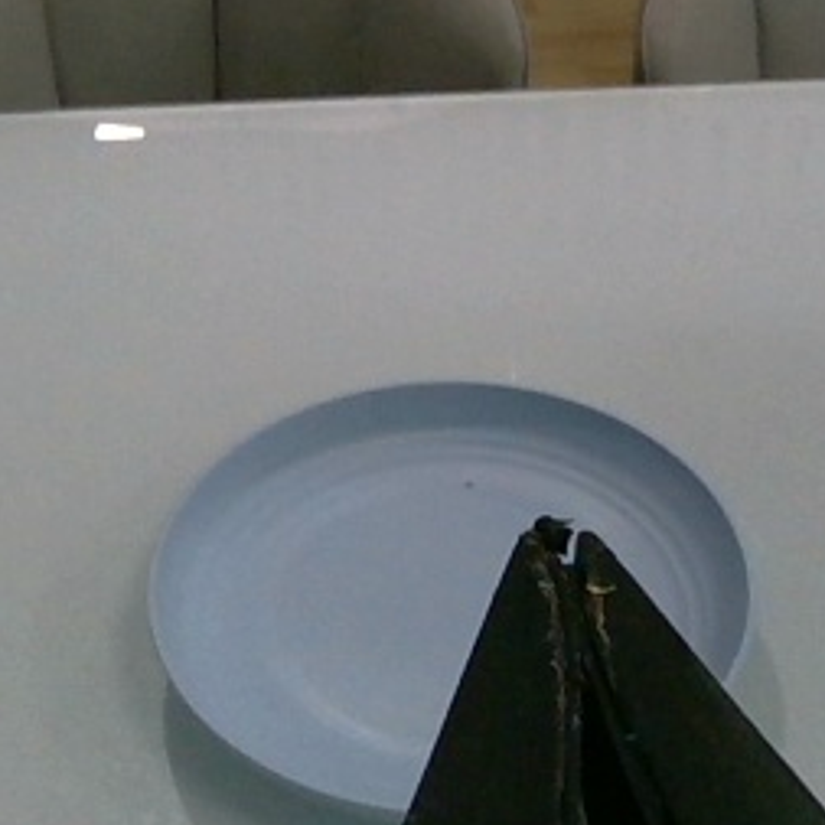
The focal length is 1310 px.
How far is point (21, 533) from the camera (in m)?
0.484
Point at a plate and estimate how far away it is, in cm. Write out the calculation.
Pixel: (347, 565)
Opposite edges: (172, 690), (687, 468)
Span in the image = √((687 - 172)² + (690 - 468)²) = 561 px
Physical span ≈ 19.7 cm
Distance = focal length × physical span / span in the image = 1310 × 19.7 / 561 = 46.0 cm
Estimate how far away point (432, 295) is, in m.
0.630
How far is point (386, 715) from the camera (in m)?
0.403
